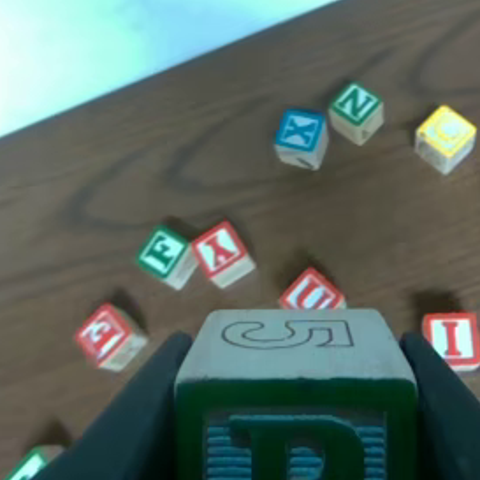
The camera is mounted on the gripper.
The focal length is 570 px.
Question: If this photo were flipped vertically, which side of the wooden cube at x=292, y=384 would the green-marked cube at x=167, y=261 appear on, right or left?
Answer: left

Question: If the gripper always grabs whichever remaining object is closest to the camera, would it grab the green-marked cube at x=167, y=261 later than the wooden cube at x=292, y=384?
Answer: yes

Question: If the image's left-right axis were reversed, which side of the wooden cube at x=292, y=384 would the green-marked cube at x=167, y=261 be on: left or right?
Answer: right

